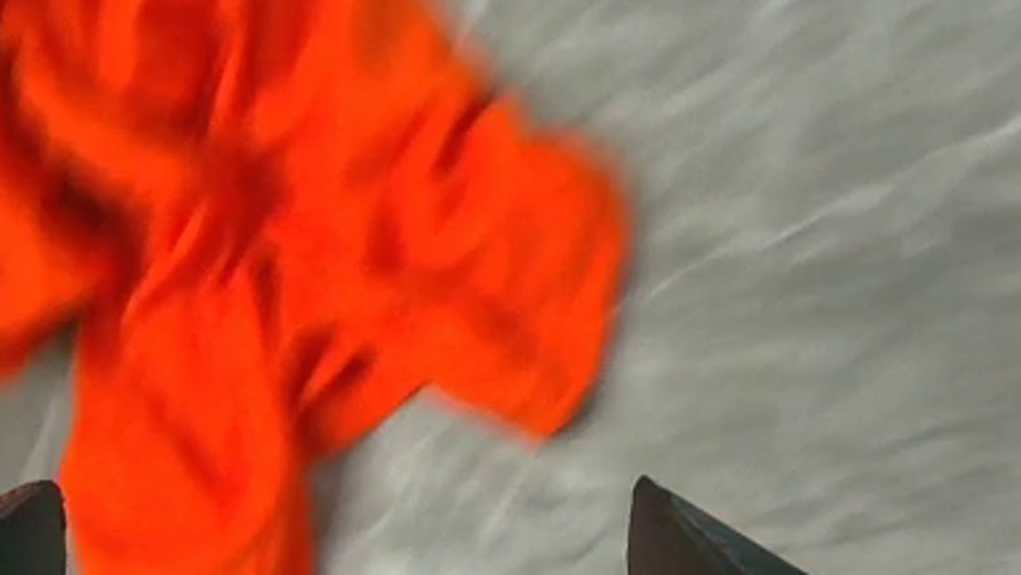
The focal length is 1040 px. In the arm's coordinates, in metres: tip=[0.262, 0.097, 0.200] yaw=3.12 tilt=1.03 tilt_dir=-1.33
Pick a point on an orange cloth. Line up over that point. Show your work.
Orange cloth: pixel (135, 93)
Going straight down, the gripper lands at: (608, 496)
Offset right in the picture ≈ -0.143 m
Offset up in the picture ≈ 0.133 m
Picture right, in the arm's axes = (cos(yaw), sin(yaw)) = (cos(3.12), sin(3.12)) = (-1.000, 0.022)
Picture up, in the arm's axes = (-sin(yaw), cos(yaw)) = (-0.022, -1.000)
Move = offset right × picture right + offset up × picture up = -0.143 × (-1.000, 0.022) + 0.133 × (-0.022, -1.000) = (0.140, -0.136) m
Target = tip + move = (0.262, 0.097) + (0.140, -0.136) = (0.402, -0.039) m
Distance to move = √(0.140² + (-0.136)²) = 0.195 m
Lined up to begin with (within 0.02 m)? 0.195 ≥ 0.02, so no
